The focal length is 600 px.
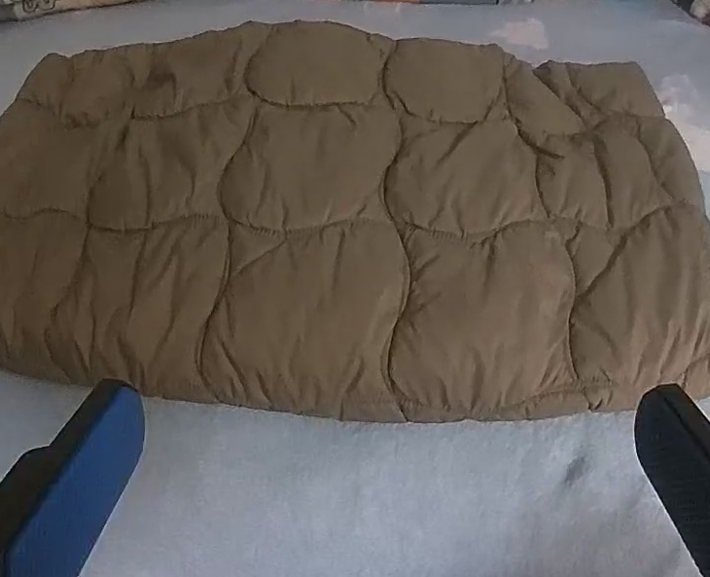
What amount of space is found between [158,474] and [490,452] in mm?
191

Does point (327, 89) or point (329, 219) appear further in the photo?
point (327, 89)

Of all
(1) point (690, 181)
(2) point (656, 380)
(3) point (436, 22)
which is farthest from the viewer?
(3) point (436, 22)

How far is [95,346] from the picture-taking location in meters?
0.307

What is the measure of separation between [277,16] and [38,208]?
549 mm

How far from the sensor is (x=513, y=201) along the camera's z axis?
329mm

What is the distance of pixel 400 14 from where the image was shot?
0.769 meters

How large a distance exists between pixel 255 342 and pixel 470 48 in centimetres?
26.7

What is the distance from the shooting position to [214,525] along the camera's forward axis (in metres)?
0.308

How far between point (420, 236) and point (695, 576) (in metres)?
0.255

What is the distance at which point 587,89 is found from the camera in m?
0.405

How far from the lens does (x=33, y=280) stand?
322 mm

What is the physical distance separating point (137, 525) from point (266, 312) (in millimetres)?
148

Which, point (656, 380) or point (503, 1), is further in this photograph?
point (503, 1)

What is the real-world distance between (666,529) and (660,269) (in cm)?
15.3

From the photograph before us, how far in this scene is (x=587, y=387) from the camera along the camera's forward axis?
0.970 feet

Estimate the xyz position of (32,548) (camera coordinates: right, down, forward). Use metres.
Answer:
(-0.047, 0.039, 0.072)

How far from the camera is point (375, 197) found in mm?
332

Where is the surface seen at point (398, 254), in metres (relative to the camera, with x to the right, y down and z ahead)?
(0.023, -0.018, 0.315)

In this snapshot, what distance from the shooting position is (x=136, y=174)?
34.5 centimetres

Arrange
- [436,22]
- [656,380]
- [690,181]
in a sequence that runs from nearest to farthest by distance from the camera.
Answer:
1. [656,380]
2. [690,181]
3. [436,22]

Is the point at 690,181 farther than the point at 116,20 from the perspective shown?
No

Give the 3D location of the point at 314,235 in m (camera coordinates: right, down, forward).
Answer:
(-0.022, -0.028, 0.318)
